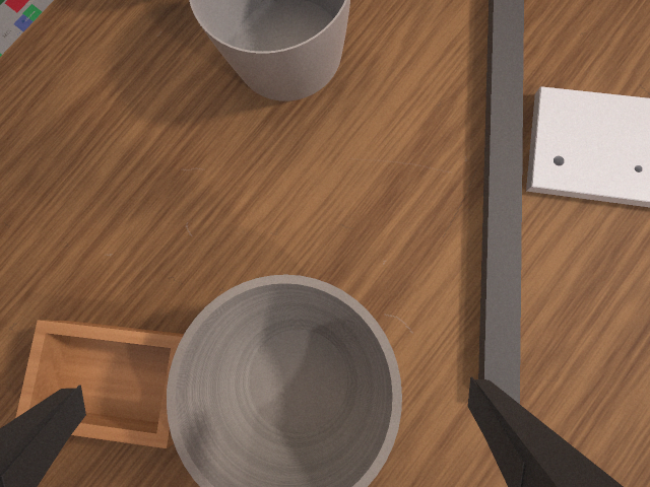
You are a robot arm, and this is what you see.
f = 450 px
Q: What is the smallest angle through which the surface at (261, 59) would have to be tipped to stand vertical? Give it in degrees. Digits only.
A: 5
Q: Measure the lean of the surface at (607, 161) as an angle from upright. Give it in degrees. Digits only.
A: 90
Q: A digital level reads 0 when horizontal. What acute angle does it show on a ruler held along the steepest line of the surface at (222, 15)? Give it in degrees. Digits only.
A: 82
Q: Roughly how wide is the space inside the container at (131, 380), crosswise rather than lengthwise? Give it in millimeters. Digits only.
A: 44
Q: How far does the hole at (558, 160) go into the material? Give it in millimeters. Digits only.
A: 7
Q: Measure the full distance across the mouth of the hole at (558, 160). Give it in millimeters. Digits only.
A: 6
